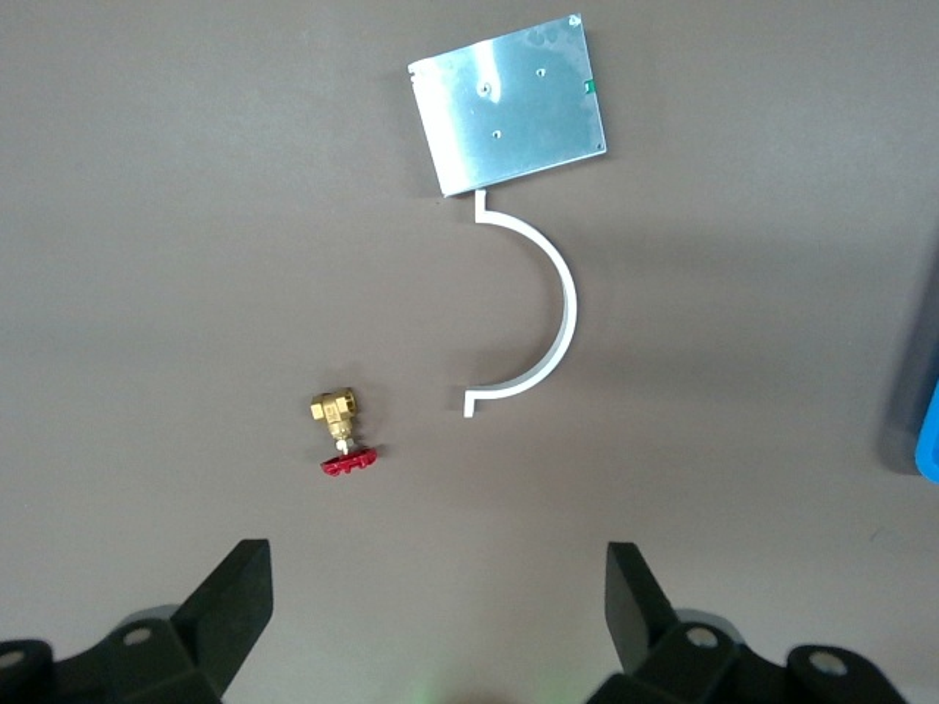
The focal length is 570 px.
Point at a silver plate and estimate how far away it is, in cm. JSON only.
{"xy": [506, 103], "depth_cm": 42.1}
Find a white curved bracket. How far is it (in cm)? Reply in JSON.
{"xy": [523, 382], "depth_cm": 50.5}
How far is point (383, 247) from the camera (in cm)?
49.4
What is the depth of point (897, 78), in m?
0.45
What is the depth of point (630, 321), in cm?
50.9
